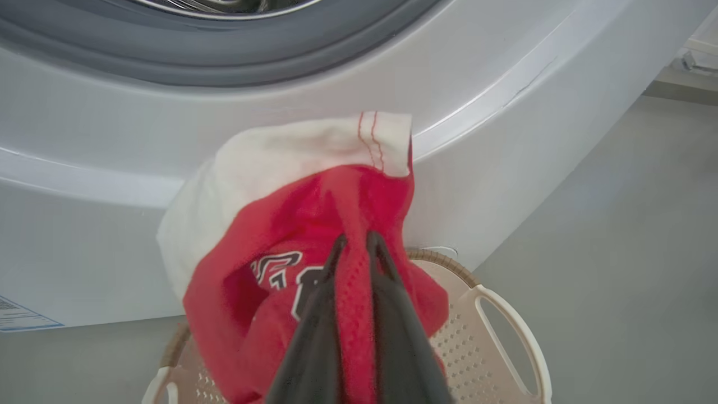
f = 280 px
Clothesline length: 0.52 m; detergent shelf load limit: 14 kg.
**depth from camera for the red fabric seen at x=280, y=224
Use mm. Number only.**
97

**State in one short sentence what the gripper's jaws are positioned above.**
The gripper's jaws are above the basket.

**Camera distance of the spot at x=303, y=258 (mm)? Number only.**
95

**I'd like the distance from the camera to the washing machine seen at x=477, y=73. Use mm. Number only.**
172

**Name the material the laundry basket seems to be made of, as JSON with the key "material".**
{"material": "plastic"}

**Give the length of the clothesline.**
0.52 m

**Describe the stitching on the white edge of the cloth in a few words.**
Two lines of red stitching

